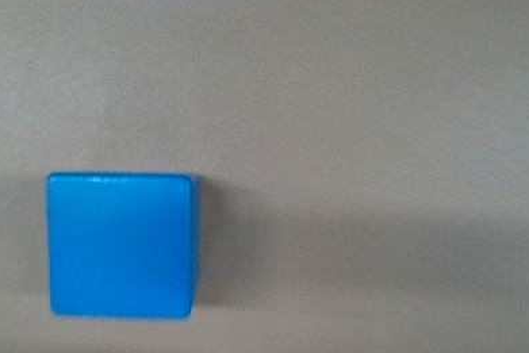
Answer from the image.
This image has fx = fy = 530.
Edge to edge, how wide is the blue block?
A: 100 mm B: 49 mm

B

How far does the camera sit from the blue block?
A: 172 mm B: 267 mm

A

